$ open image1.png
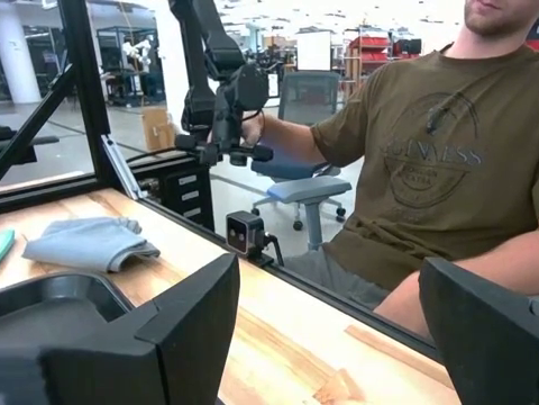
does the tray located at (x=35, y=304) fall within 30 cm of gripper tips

no

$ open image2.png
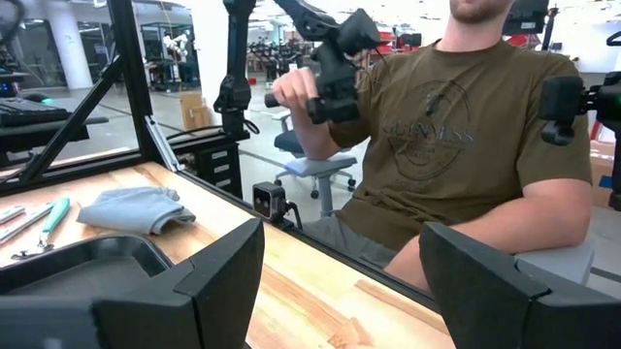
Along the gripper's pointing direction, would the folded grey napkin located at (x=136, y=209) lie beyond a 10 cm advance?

yes

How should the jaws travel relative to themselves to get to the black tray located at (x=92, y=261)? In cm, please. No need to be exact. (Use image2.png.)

left 28, down 17, forward 23

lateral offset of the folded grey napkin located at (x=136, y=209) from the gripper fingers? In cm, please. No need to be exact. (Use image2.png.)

left 27

